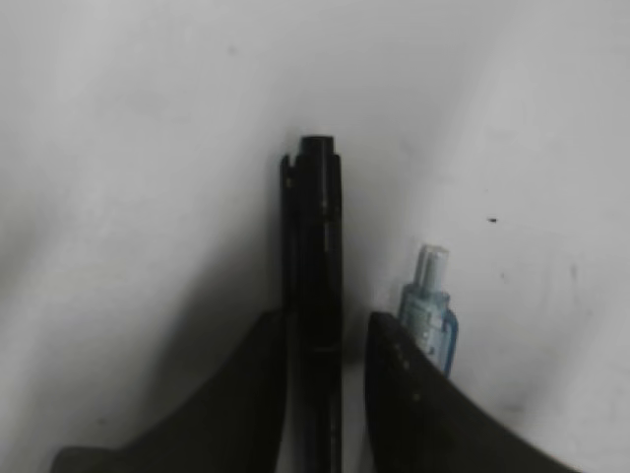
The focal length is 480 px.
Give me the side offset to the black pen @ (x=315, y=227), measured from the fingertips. 0.3 centimeters left
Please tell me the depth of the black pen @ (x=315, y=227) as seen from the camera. 11.0 centimeters
